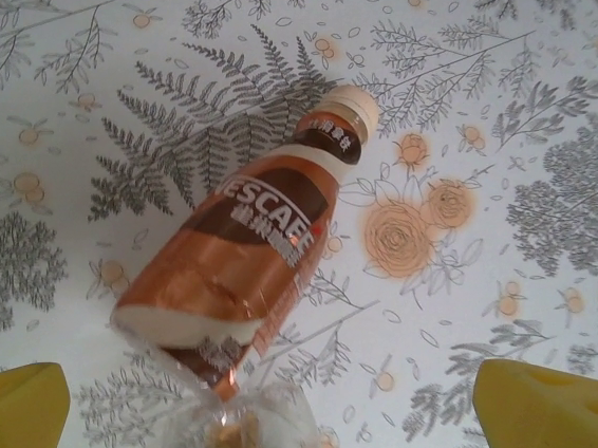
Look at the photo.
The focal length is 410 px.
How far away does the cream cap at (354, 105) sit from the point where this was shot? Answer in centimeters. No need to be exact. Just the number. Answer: 21
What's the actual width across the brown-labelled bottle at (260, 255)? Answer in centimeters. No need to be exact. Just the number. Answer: 5
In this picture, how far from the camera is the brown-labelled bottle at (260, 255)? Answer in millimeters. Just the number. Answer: 152
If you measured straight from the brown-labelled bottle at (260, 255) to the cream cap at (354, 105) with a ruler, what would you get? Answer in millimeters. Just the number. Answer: 101
